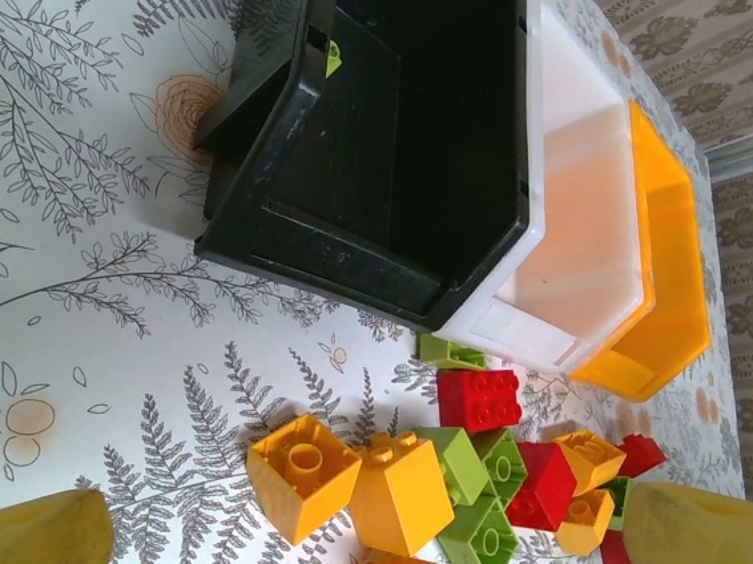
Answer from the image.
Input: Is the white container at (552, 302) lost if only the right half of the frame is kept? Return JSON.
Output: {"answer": "no"}
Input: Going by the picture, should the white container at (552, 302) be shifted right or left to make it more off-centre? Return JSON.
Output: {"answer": "right"}
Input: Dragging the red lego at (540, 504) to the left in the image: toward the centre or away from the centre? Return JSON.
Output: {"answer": "toward the centre"}
